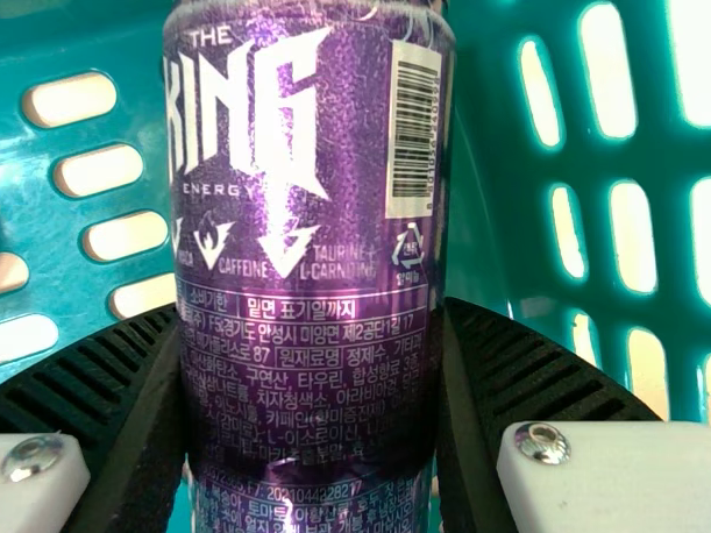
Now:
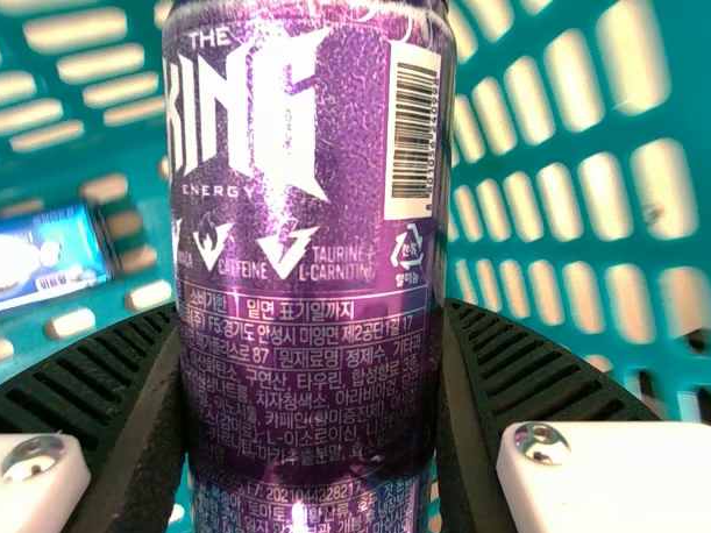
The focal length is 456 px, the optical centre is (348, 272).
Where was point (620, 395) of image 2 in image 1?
on the gripper
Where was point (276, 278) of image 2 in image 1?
moved
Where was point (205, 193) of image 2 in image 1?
moved
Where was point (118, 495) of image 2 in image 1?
on the gripper
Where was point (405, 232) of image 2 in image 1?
moved
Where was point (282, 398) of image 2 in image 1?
moved
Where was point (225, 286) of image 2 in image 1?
moved
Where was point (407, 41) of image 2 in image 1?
moved
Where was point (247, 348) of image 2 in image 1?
moved
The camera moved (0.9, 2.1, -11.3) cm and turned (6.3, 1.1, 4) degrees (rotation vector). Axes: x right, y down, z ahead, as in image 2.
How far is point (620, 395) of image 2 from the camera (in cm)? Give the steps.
Match in image 1: it moves with the camera, so can't triangulate
Depth ≈ 8.1 cm
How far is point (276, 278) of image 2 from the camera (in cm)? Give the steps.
Match in image 1: it moved, so can't triangulate
Depth ≈ 7.8 cm
